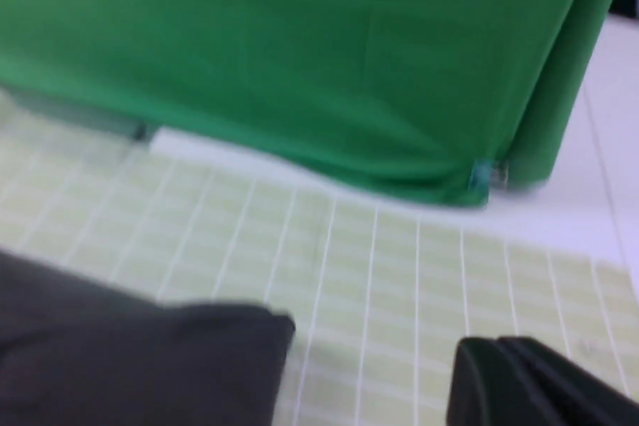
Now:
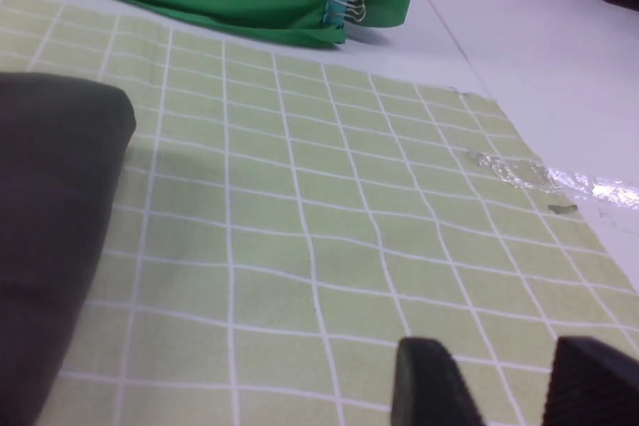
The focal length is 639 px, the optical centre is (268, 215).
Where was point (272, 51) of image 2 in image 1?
[419, 217]
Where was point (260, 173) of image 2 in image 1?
[388, 366]
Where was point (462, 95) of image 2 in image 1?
[595, 264]
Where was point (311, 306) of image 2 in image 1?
out of view
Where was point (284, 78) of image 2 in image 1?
[424, 252]
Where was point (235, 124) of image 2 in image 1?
[375, 310]
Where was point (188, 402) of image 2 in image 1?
out of view
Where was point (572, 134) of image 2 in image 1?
out of view
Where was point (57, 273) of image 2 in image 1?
out of view
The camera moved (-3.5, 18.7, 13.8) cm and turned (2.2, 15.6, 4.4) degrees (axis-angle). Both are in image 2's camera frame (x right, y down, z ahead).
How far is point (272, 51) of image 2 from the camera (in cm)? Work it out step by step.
In image 1: (419, 217)
Lens distortion: small
Corrected for the turn = (419, 217) rotated by (-2.2, -15.6, -4.4) degrees = (243, 237)
Disparity in y = 237 - 51 = 186 px
Pixels from centre = 237 - 215 = 22 px
Depth = (focal length · move down - pixels from centre · move ahead) / disparity = (639 · 18.7 - 22 · 13.8) / 186 = (11949.3 - 303.6) / 186 = 11645.7 / 186 = 62.6 cm
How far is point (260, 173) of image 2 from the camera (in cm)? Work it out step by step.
In image 1: (388, 366)
Lens distortion: small
Corrected for the turn = (388, 366) rotated by (-2.2, -15.6, -4.4) degrees = (225, 387)
Disparity in y = 387 - 173 = 214 px
Pixels from centre = 387 - 215 = 172 px
Depth = (focal length · move down - pixels from centre · move ahead) / disparity = (639 · 18.7 - 172 · 13.8) / 214 = (11949.3 - 2373.6) / 214 = 9575.7 / 214 = 44.7 cm
